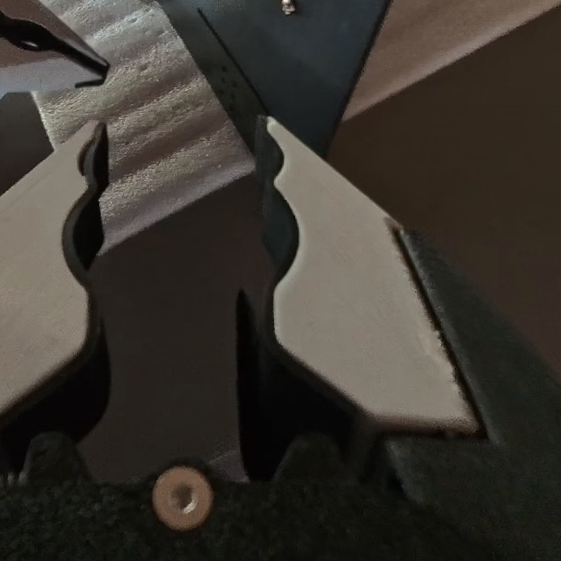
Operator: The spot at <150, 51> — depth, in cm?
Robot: 25.4
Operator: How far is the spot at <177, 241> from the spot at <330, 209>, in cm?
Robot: 13.6
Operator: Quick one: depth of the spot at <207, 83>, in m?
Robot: 0.244
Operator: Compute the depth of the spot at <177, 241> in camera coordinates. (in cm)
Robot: 22.5
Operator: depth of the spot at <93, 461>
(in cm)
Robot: 20.1
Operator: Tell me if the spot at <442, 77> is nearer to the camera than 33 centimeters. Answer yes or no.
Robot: yes
